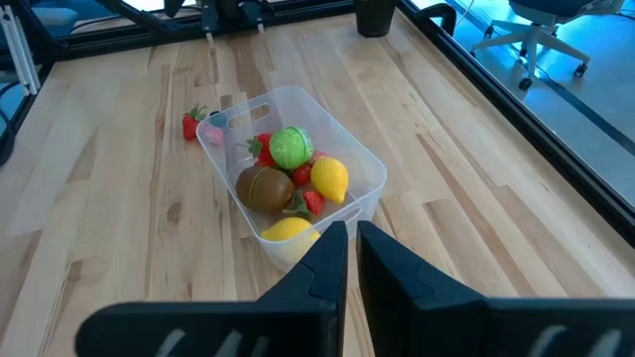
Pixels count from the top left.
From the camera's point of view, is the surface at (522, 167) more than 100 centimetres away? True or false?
false
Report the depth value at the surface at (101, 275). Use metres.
0.344 metres
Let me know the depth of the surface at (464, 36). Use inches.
90.1 inches
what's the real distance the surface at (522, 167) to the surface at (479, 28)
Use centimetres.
238.4 centimetres
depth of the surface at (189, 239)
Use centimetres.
36.9 centimetres
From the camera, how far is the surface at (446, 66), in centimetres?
56.8 centimetres
